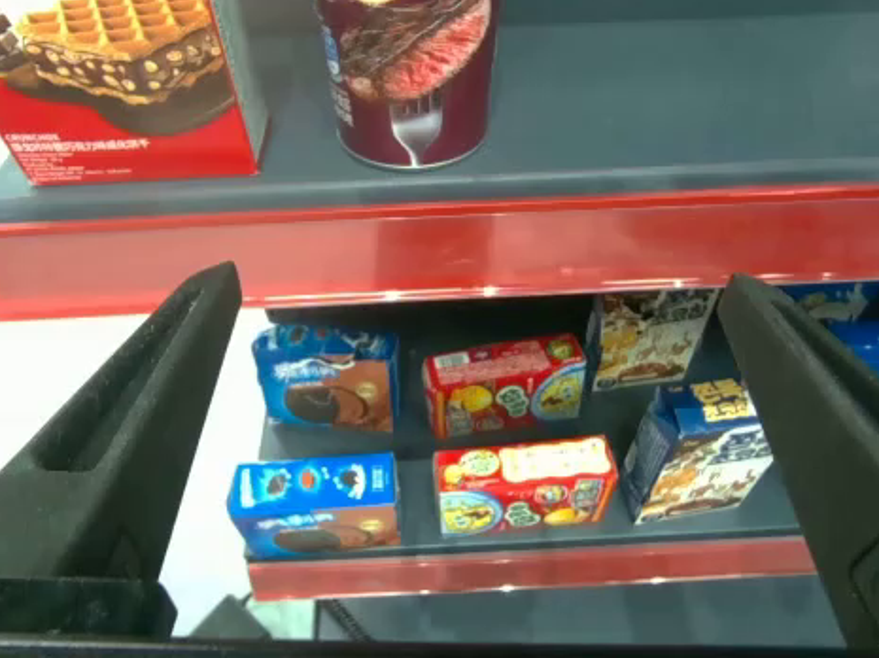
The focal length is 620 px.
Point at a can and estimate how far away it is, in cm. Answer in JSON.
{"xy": [407, 25], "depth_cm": 20.3}
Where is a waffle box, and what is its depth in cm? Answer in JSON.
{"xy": [101, 61], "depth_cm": 20.7}
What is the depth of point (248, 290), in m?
0.253
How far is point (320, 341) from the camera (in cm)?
58.4
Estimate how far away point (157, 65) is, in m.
0.210
